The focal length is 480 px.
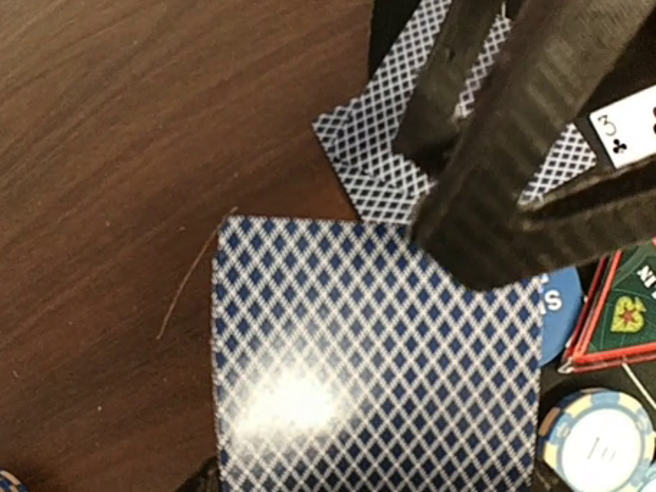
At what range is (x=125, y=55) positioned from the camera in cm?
19.0

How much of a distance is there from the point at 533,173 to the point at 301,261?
45 millimetres

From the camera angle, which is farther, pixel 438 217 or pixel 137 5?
pixel 137 5

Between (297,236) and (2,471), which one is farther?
(2,471)

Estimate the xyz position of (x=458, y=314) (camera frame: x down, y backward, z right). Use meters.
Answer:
(0.012, -0.085, 0.023)

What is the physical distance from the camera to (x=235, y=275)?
0.089m

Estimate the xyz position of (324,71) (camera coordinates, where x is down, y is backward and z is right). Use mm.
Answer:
(-66, -176, -2)

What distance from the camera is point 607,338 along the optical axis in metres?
0.138

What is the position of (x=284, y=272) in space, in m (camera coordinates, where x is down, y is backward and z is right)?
(0.005, -0.089, -0.008)

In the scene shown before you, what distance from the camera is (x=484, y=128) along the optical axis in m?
0.058

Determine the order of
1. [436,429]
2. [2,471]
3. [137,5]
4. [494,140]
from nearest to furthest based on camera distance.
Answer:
[494,140]
[436,429]
[2,471]
[137,5]

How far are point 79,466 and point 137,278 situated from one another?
0.257 ft

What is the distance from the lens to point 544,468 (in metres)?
0.081

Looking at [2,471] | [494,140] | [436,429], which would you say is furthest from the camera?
[2,471]

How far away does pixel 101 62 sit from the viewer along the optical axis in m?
0.192

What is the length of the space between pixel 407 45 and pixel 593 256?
12.9 centimetres

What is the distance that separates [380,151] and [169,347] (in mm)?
100

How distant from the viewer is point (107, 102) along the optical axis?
187mm

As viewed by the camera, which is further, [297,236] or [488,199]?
[297,236]

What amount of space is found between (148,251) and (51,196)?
5.7 centimetres

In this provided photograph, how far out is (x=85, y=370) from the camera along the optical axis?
0.165 meters

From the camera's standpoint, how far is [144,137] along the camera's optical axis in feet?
0.592

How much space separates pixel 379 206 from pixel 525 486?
10.2 cm
